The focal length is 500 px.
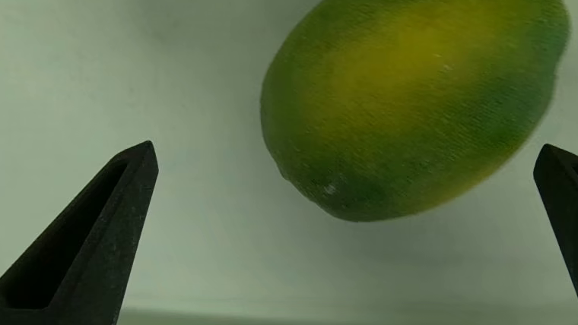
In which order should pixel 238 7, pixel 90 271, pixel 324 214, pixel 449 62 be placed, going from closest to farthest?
pixel 90 271
pixel 449 62
pixel 238 7
pixel 324 214

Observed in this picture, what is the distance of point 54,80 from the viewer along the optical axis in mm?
210

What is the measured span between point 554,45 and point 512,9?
1.4 centimetres

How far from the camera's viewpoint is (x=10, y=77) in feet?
0.71

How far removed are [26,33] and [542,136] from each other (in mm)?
201

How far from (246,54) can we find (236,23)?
11 millimetres

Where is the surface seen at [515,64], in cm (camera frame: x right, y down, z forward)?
(4.9, -2.1, 10.6)

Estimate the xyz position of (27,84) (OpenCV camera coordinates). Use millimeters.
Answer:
(-112, -33, 216)

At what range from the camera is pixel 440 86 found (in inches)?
4.18

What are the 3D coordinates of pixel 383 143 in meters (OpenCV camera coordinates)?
(0.022, -0.004, 0.112)

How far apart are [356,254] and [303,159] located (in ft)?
0.29

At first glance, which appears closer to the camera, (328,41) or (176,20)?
(328,41)

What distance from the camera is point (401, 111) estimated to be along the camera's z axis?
0.11m

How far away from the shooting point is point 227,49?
0.595ft

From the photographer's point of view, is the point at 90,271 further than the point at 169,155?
No

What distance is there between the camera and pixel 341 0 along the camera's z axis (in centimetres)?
11.7

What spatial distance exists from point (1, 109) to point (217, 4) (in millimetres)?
120

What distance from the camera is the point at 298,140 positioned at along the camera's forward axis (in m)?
0.12

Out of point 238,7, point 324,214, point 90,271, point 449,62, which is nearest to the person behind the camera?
point 90,271

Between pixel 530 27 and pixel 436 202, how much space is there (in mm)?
46

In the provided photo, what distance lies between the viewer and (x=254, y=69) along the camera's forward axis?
0.18 metres

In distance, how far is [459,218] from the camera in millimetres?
181
